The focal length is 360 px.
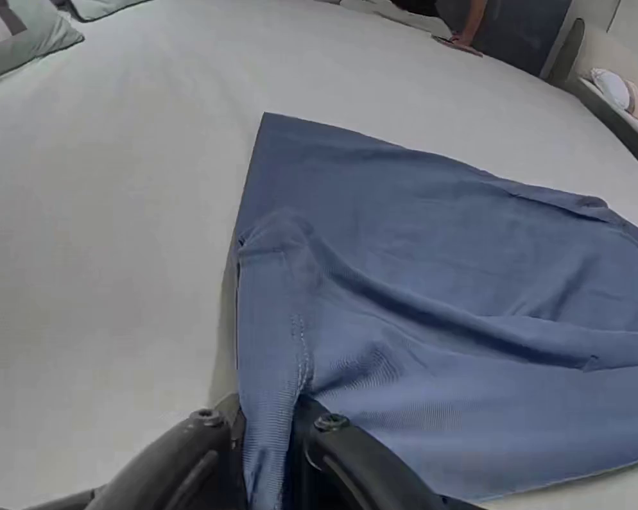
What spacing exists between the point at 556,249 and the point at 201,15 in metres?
0.74

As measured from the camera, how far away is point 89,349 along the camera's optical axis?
0.529 ft

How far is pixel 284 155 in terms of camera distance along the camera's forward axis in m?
0.30

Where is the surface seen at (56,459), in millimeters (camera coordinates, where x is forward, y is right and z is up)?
(120, -117, -96)

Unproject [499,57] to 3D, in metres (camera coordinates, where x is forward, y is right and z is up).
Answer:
(2.410, 1.471, 1.535)

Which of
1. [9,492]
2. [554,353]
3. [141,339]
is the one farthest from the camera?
[554,353]

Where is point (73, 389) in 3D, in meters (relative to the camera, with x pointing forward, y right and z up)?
(0.145, -0.119, -0.068)

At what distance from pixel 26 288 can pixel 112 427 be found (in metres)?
0.10

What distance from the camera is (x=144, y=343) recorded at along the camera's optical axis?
0.17 m

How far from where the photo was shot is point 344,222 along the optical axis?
0.25 meters

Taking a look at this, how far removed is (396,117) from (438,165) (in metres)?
0.12

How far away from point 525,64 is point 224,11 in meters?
2.77

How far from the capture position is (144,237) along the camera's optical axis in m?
0.22

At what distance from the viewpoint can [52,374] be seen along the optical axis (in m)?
0.15

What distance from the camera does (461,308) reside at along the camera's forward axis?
220 millimetres

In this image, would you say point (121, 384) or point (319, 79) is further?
point (319, 79)

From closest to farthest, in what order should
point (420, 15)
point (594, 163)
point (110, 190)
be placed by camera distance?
point (110, 190) < point (594, 163) < point (420, 15)

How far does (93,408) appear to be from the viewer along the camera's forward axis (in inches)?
5.63

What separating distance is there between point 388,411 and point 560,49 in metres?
3.33

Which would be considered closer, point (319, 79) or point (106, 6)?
point (319, 79)

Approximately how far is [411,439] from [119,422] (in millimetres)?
139

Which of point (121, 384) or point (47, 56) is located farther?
point (47, 56)

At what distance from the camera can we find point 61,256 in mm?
191
